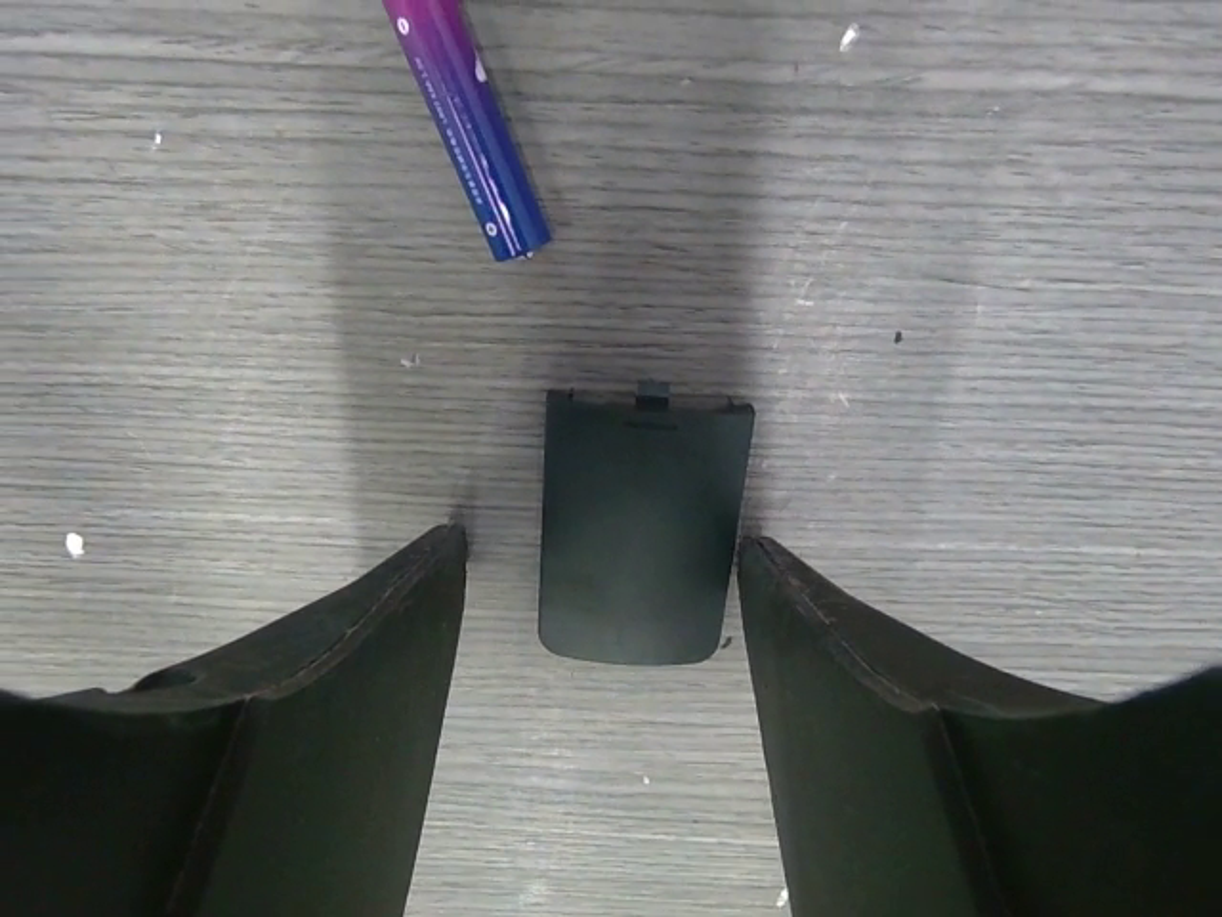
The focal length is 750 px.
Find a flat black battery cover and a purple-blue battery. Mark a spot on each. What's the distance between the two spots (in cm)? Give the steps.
Flat black battery cover: pixel (640, 526), depth ≈ 14.4 cm
Purple-blue battery: pixel (468, 134), depth ≈ 11.3 cm
Offset in the image plane ≈ 6.8 cm
Depth offset = 14.4 - 11.3 = 3.1 cm
Straight-line distance = √(offset in the image plane² + depth offset²) = √(6.8² + 3.1²) = 7.5 cm
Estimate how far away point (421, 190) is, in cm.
12.5
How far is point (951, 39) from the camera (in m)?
0.116
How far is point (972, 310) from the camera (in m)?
0.132
